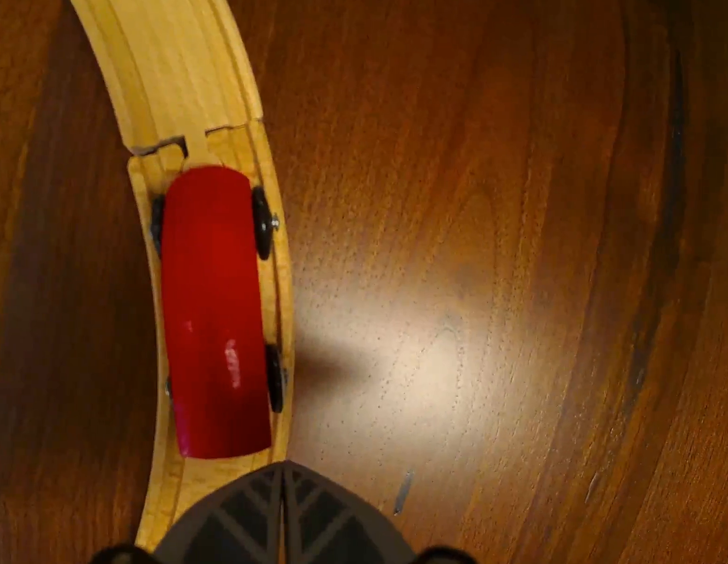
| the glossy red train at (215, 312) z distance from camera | 11 cm |
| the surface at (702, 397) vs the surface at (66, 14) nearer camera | the surface at (66, 14) |
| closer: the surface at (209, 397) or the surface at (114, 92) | the surface at (209, 397) |
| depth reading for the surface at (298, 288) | 14 cm |
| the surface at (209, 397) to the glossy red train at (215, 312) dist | 2 cm |
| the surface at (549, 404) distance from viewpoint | 16 cm |
